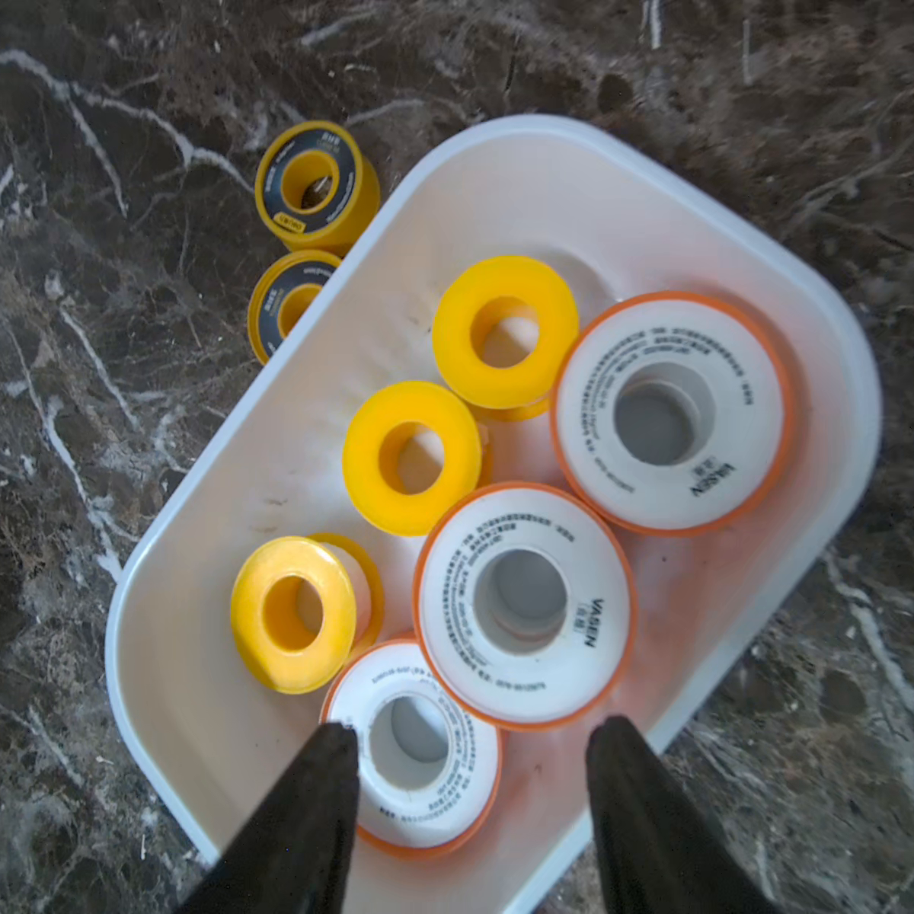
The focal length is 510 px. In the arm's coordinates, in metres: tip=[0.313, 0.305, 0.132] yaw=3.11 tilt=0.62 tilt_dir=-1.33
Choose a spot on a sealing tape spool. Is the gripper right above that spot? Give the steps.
Sealing tape spool: at (522, 576)
Spot straight below the gripper: (515, 657)
Gap right in the image ≈ 0.001 m
Gap up in the image ≈ 0.022 m
Image right, in the arm's axes = (cos(yaw), sin(yaw)) = (cos(3.11), sin(3.11)) = (-1.000, 0.032)
Image up, in the arm's axes = (-sin(yaw), cos(yaw)) = (-0.032, -1.000)
Move = gap right · image right + gap up · image up = 0.001 · (-1.000, 0.032) + 0.022 · (-0.032, -1.000) = (-0.002, -0.022) m
New position = tip + move = (0.313, 0.305) + (-0.002, -0.022) = (0.311, 0.283) m
Distance to move = √((-0.002)² + (-0.022)²) = 0.022 m
Lined up (within 0.02 m)? 0.022 ≥ 0.02, so no
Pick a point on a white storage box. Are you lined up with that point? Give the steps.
White storage box: at (532, 185)
Spot straight below the gripper: (515, 657)
Gap right in the image ≈ 0.005 m
Gap up in the image ≈ 0.151 m
Image right, in the arm's axes = (cos(yaw), sin(yaw)) = (cos(3.11), sin(3.11)) = (-1.000, 0.032)
Image up, in the arm's axes = (-sin(yaw), cos(yaw)) = (-0.032, -1.000)
Move = gap right · image right + gap up · image up = 0.005 · (-1.000, 0.032) + 0.151 · (-0.032, -1.000) = (-0.010, -0.151) m
New position = tip + move = (0.313, 0.305) + (-0.010, -0.151) = (0.303, 0.154) m
Distance to move = √((-0.010)² + (-0.151)²) = 0.151 m
Lined up (within 0.02 m)? 0.151 ≥ 0.02, so no
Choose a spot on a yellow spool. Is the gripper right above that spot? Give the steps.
Yellow spool: at (314, 157)
Spot straight below the gripper: (515, 657)
Gap right in the image ≈ -0.097 m
Gap up in the image ≈ 0.196 m
Image right, in the arm's axes = (cos(yaw), sin(yaw)) = (cos(3.11), sin(3.11)) = (-1.000, 0.032)
Image up, in the arm's axes = (-sin(yaw), cos(yaw)) = (-0.032, -1.000)
Move = gap right · image right + gap up · image up = -0.097 · (-1.000, 0.032) + 0.196 · (-0.032, -1.000) = (0.091, -0.199) m
New position = tip + move = (0.313, 0.305) + (0.091, -0.199) = (0.404, 0.106) m
Distance to move = √(0.091² + (-0.199)²) = 0.219 m
Lined up (within 0.02 m)? 0.219 ≥ 0.02, so no
